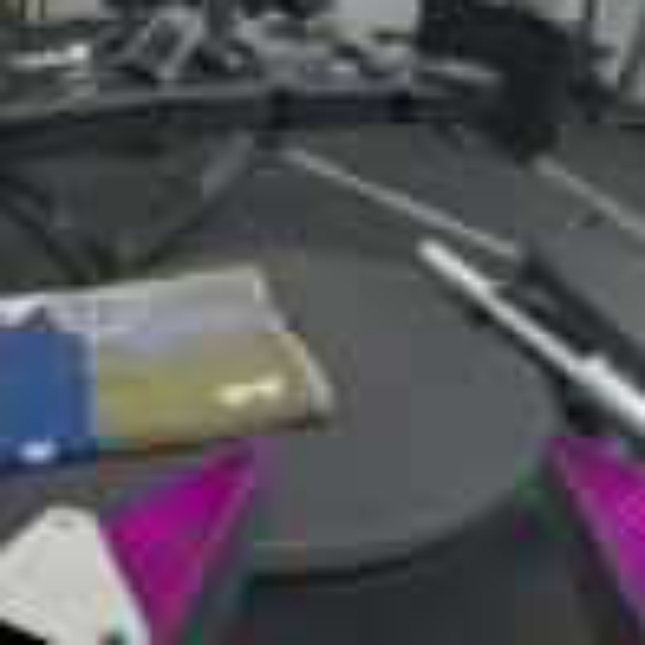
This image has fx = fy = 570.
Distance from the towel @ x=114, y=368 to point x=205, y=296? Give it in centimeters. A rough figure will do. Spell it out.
twelve centimetres
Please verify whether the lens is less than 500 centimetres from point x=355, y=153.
yes
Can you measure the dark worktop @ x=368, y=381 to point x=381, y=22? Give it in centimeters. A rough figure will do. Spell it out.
five hundred twenty-four centimetres
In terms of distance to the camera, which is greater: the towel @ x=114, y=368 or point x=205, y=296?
point x=205, y=296
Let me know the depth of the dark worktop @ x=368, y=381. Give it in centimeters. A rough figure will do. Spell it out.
fifty centimetres
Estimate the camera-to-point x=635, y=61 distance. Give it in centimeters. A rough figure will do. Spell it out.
three hundred twenty-five centimetres
